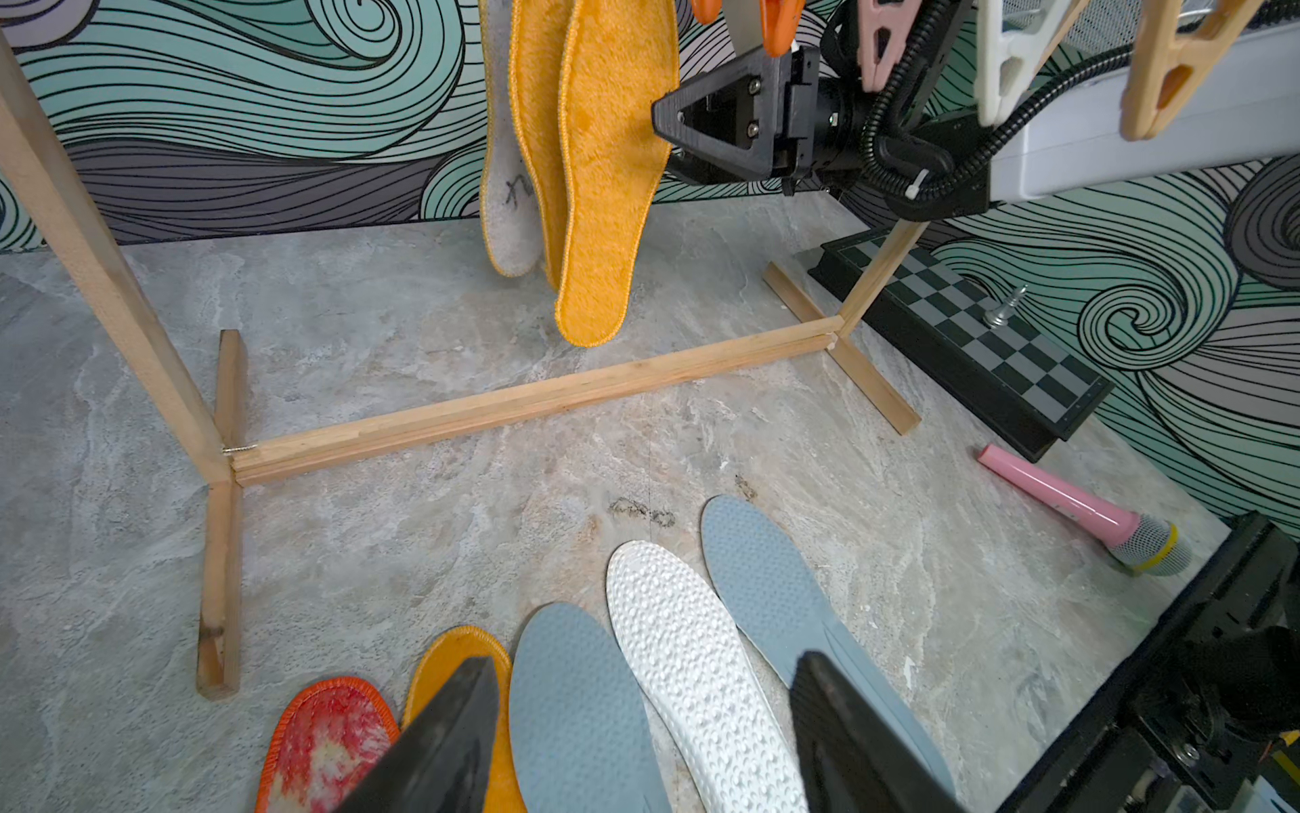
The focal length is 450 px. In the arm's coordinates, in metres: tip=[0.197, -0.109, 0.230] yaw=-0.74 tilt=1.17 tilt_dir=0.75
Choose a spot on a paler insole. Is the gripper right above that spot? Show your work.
Paler insole: at (579, 730)
Going straight down, the gripper lands at: (572, 764)
Gap right in the picture: about 0.003 m
Gap up in the picture: about 0.016 m
Picture right, in the arm's axes = (cos(yaw), sin(yaw)) = (cos(-0.74), sin(-0.74)) = (0.738, -0.674)
Picture up, in the arm's axes = (-sin(yaw), cos(yaw)) = (0.674, 0.738)
Move = gap right * picture right + gap up * picture up = 0.003 * (0.738, -0.674) + 0.016 * (0.674, 0.738) = (0.013, 0.010) m
Goal = tip + move = (0.197, -0.109) + (0.013, 0.010) = (0.210, -0.099) m
Distance to move = sqrt(0.013^2 + 0.010^2) = 0.016 m
Lined up (within 0.02 m)? 0.016 < 0.02, so yes
